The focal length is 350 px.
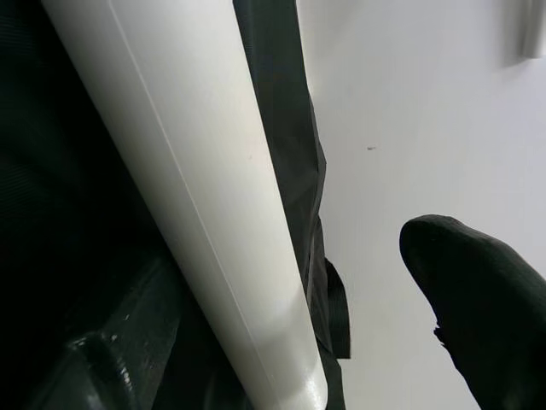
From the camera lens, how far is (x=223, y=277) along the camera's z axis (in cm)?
8.1

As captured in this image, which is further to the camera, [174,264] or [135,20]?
[174,264]

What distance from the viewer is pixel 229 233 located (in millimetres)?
75

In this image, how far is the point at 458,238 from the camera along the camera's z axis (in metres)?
0.079

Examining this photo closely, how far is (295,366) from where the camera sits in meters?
0.102

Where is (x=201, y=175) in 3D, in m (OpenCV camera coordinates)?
(-0.014, -0.005, 0.069)

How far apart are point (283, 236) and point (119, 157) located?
0.043 m

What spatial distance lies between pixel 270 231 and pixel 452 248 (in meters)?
0.042

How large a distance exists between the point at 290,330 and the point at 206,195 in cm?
4.7

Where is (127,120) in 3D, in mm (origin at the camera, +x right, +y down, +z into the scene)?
(-27, -15, 64)

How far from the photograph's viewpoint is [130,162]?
70 millimetres

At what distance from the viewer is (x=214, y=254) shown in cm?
7.7

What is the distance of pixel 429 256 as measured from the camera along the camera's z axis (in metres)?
0.086

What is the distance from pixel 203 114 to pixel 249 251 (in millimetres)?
32

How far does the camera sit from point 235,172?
72 millimetres

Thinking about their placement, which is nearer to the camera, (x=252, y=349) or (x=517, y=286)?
(x=517, y=286)

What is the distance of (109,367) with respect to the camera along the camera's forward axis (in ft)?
0.195

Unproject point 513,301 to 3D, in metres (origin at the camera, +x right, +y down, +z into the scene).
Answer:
(0.044, 0.018, 0.062)

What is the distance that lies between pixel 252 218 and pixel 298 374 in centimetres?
5.7
